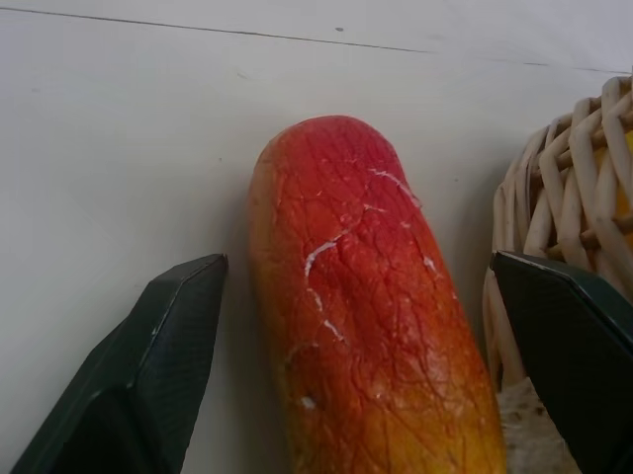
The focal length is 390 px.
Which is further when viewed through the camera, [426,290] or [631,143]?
[631,143]

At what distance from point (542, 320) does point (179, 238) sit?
0.091m

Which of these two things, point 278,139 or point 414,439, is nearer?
point 414,439

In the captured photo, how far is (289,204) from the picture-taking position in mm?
83

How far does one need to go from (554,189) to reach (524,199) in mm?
11

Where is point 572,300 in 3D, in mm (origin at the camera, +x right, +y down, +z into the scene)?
(46, 11, 69)

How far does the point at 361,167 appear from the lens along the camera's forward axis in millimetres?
89

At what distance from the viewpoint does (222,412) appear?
0.290ft

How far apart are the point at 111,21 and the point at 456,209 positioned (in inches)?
5.70

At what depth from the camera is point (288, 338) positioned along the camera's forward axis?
7.3 centimetres

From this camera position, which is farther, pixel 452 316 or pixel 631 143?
pixel 631 143

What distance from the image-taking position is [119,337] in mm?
62

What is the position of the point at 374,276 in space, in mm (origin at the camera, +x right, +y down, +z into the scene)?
(11, 7, 74)

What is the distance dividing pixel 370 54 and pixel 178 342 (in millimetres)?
159

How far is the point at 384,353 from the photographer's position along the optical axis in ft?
0.224

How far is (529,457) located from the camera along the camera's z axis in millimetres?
81

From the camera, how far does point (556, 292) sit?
7.3 cm

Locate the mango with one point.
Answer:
[371, 317]
